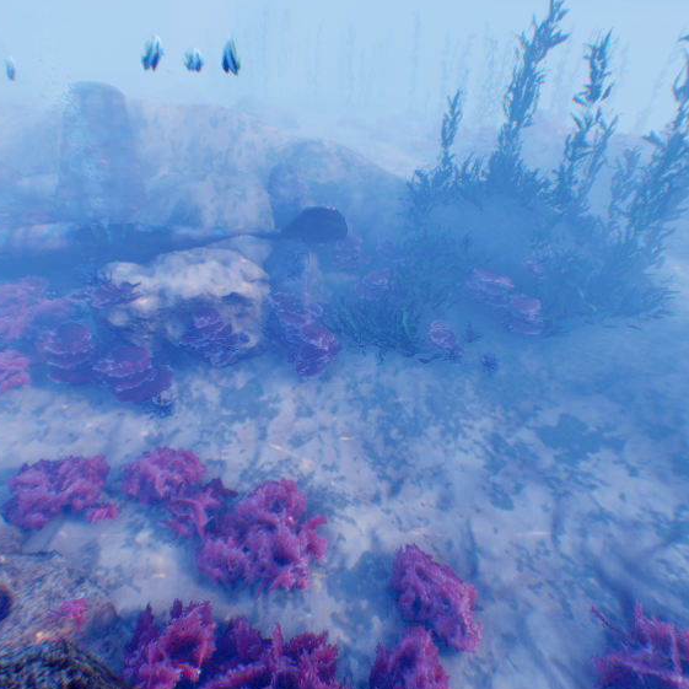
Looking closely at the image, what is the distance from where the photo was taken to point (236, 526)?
6738mm

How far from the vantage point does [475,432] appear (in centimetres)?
884

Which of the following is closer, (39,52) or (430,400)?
(430,400)

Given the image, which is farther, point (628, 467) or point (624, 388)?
point (624, 388)

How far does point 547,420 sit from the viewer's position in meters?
8.71

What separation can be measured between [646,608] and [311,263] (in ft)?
35.3

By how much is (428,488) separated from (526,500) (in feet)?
6.14

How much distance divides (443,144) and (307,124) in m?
25.9

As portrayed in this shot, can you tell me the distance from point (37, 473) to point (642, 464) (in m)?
11.3

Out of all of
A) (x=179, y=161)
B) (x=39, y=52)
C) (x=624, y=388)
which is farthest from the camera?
(x=39, y=52)

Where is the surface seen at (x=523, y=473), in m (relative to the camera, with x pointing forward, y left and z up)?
(7.92, -3.67, -2.62)

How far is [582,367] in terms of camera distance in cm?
965

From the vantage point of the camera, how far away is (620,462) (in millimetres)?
7583

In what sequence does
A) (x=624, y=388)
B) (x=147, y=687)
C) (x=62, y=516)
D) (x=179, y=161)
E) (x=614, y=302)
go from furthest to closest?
(x=179, y=161), (x=614, y=302), (x=624, y=388), (x=62, y=516), (x=147, y=687)

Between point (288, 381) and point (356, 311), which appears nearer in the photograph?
point (288, 381)

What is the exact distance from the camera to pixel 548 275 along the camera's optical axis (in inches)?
459

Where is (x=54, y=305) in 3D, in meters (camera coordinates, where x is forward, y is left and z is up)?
(10.77, 7.74, 1.06)

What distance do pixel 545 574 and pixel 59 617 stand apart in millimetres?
6981

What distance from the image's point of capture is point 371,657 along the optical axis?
5.28 meters

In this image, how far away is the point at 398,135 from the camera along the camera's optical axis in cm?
3330

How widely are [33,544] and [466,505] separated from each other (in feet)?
24.0

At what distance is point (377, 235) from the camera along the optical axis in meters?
13.5

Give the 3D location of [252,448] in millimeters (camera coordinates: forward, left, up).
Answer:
(8926, 2054, -2341)
